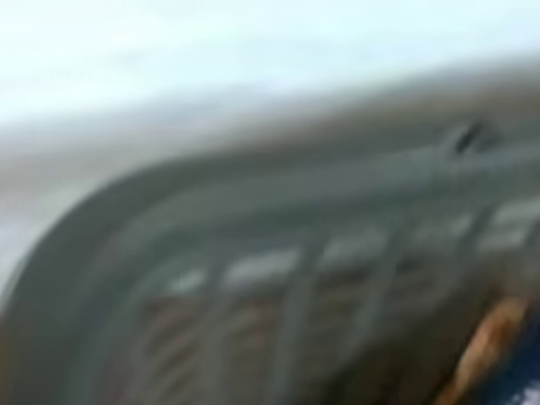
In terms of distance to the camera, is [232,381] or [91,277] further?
[232,381]

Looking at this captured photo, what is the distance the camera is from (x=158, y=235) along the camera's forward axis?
0.229 meters

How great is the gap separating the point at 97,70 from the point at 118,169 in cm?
7.3

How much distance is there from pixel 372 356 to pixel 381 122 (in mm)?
134

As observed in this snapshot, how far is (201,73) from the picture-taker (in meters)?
0.356

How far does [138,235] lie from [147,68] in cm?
14.1

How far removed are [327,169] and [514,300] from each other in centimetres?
16.3

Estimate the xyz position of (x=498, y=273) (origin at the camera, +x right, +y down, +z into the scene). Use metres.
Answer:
(0.104, 0.033, 0.332)

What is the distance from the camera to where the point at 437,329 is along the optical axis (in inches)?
14.36

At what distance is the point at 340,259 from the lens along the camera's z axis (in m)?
0.279

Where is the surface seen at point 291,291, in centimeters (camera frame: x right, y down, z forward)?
(0.8, 3.5, 28.6)

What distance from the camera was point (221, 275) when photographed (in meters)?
0.259

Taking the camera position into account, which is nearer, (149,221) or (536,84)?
(149,221)

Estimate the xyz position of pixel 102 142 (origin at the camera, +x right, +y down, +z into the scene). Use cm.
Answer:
(-8.6, -3.0, 37.9)

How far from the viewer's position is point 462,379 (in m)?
0.373

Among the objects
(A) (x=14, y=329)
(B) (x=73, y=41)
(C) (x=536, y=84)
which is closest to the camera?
(A) (x=14, y=329)

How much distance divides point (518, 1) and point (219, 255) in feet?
0.704

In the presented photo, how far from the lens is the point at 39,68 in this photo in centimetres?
33.0

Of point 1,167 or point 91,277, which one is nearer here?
point 91,277

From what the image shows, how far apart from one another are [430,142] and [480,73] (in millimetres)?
166

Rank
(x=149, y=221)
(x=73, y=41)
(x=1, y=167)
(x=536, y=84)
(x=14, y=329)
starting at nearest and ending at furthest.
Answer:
(x=14, y=329) < (x=149, y=221) < (x=73, y=41) < (x=1, y=167) < (x=536, y=84)

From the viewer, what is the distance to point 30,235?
42.7cm

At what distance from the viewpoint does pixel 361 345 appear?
35.0 centimetres
